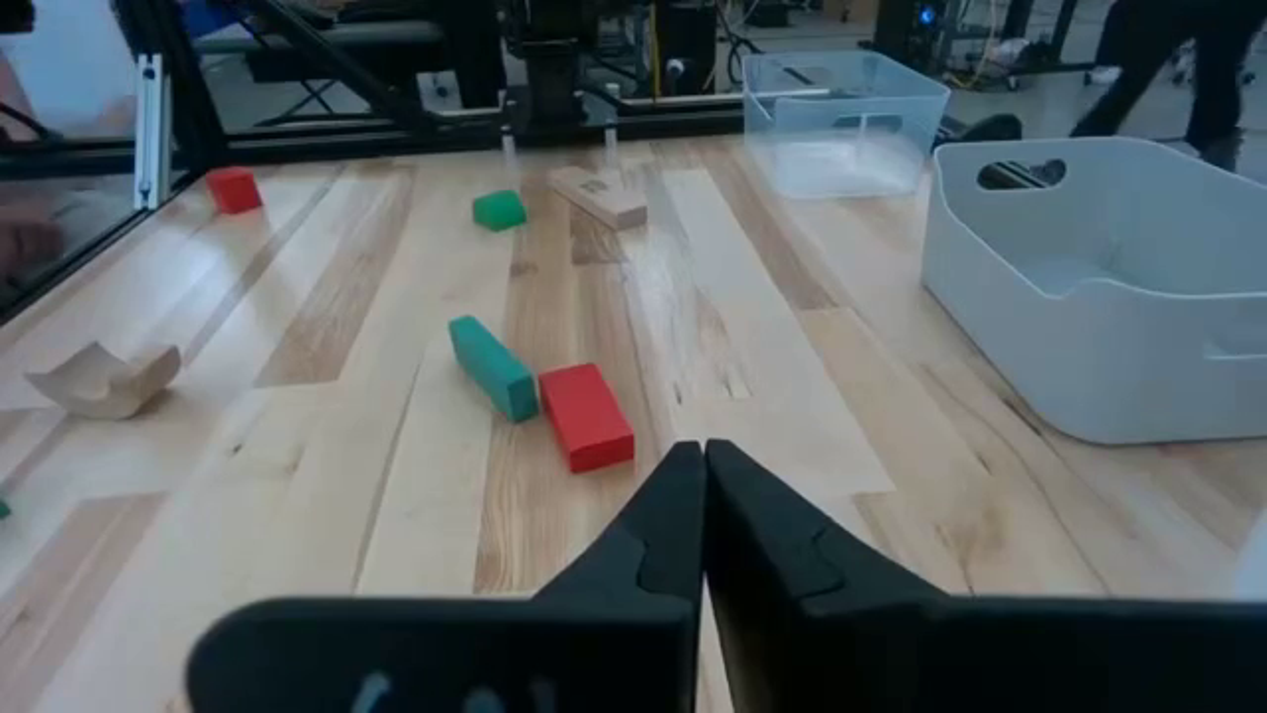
<question>If the red block seen at 579,399 got shoved toward the plain light wood block seen at 99,385, would it move to the right from the camera's view?</question>
<answer>no</answer>
<question>Using a camera frame where z increases straight out from the lens, is the z value of the small green block seen at 499,214 larger than that of the plain light wood block seen at 99,385?</question>
<answer>yes</answer>
<question>Approaching the small green block seen at 499,214 to sweep it apart from the plain light wood block seen at 99,385: come at it from the left or right, in camera terms?</question>
<answer>left</answer>
<question>If the screen darkens row by row starting at the bottom, which of the plain light wood block seen at 99,385 or the small green block seen at 499,214 goes dark first?</question>
<answer>the plain light wood block</answer>
